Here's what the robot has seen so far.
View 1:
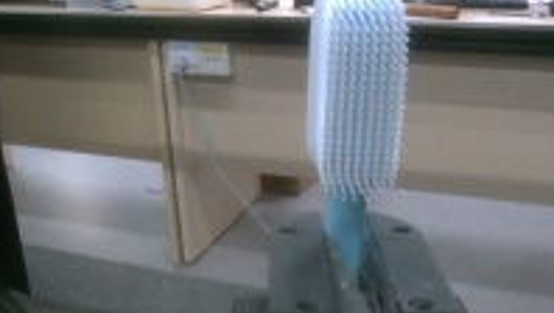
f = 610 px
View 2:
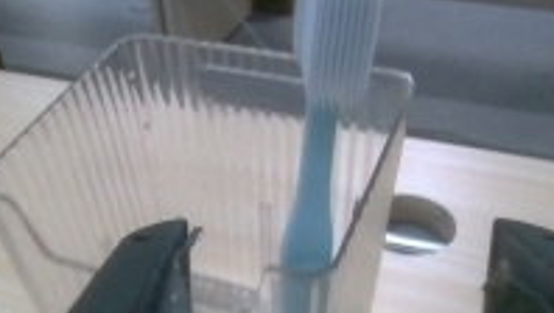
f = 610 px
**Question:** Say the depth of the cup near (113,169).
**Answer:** 0.8 ft

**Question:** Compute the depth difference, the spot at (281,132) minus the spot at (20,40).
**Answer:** -5.8 ft

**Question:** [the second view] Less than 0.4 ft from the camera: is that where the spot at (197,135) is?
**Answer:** No

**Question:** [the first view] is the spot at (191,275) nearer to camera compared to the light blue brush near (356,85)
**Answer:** No

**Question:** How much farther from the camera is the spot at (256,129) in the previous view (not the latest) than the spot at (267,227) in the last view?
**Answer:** 4.1 ft

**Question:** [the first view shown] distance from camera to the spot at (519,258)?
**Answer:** 5.7 ft

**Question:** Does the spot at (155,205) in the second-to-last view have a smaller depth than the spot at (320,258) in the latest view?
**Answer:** No

